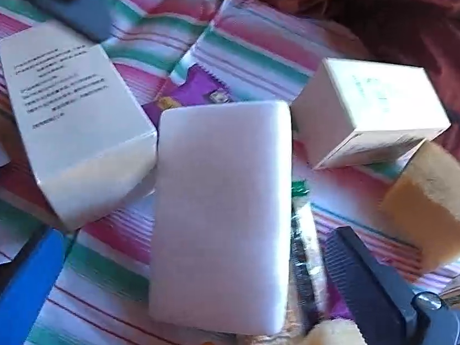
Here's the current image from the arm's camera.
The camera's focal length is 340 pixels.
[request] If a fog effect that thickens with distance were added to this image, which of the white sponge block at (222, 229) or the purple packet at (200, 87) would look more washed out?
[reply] The purple packet.
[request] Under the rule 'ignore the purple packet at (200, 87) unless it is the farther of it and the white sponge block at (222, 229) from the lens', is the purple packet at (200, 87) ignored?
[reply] No.
